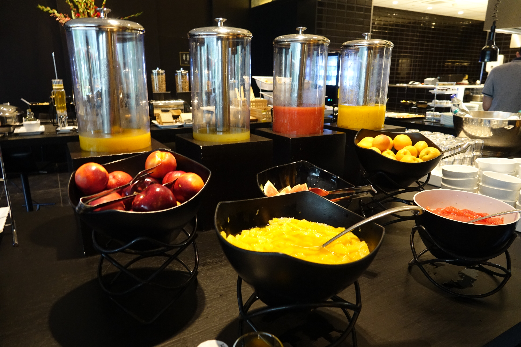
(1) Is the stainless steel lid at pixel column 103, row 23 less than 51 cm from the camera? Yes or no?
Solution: no
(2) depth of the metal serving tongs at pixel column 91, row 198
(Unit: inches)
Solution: roughly 35.9 in
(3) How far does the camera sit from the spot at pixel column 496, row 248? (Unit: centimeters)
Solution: roughly 102.0 cm
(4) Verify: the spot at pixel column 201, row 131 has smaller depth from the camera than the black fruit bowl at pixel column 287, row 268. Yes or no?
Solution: no
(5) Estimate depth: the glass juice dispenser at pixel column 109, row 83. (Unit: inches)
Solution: roughly 51.3 in
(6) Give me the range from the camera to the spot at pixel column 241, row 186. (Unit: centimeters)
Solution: roughly 149.8 cm
